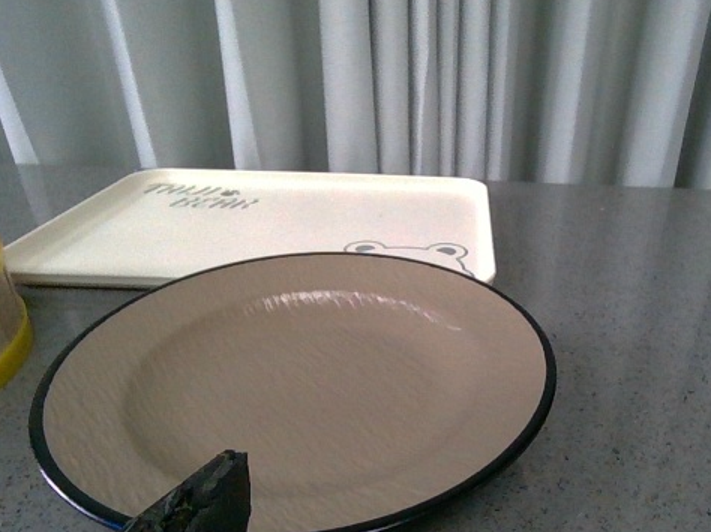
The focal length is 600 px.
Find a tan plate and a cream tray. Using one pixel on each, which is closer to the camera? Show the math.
Tan plate: at (297, 381), depth ≈ 30.6 cm
Cream tray: at (267, 216), depth ≈ 57.6 cm
Comparison: 30.6 < 57.6
Answer: tan plate
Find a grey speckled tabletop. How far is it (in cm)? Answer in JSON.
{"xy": [701, 358], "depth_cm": 36.7}
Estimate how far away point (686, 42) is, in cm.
60.4
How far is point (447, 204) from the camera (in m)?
0.602
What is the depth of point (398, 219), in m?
0.570
